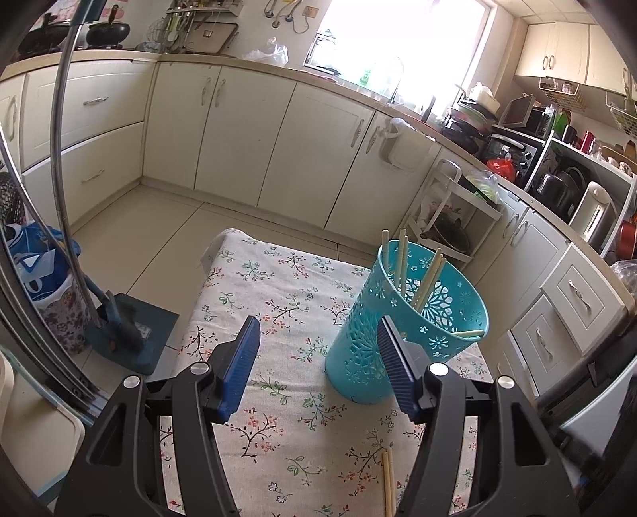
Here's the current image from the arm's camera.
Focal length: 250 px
Query: Please compare the spot at pixel (263, 326) and the spot at pixel (294, 215) and say which is nearer to the camera.
Result: the spot at pixel (263, 326)
Query: Give a pixel on a white rack, and its distance along the optical axis in cm.
Result: (450, 223), 112.2 centimetres
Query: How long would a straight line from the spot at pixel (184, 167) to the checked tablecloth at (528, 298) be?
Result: not in frame
Query: Let me know the depth of the floral tablecloth at (286, 302).
Result: about 33.9 centimetres
Query: How far back from the lens is the spot at pixel (436, 182)?
Result: about 103.5 centimetres
